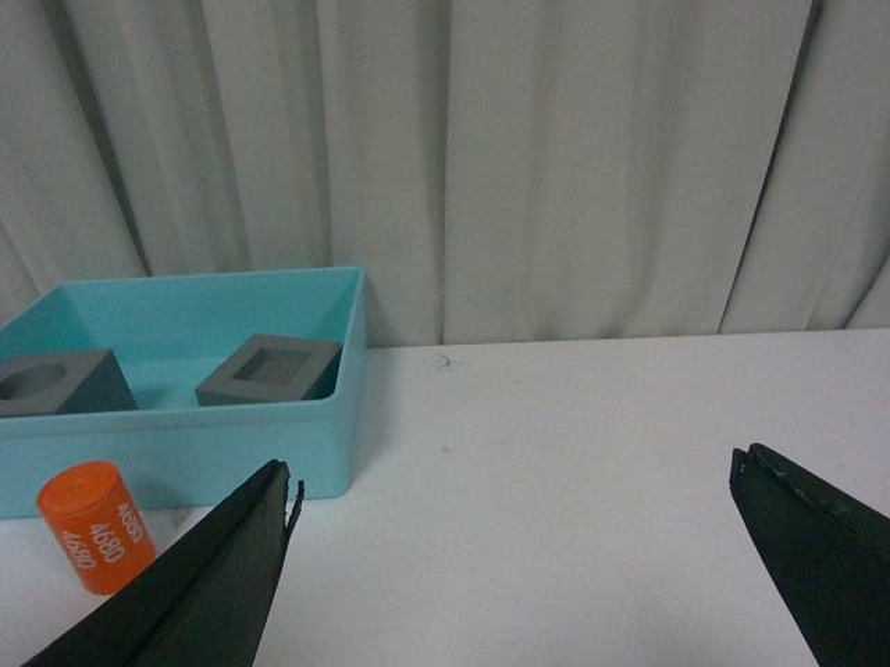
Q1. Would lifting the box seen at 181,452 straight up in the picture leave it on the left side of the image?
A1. Yes

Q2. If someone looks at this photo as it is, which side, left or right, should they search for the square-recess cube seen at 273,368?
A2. Left

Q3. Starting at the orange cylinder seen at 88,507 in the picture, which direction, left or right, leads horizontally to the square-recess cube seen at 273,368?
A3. Right

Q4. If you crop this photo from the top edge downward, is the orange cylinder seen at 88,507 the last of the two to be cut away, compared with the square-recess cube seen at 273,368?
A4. Yes

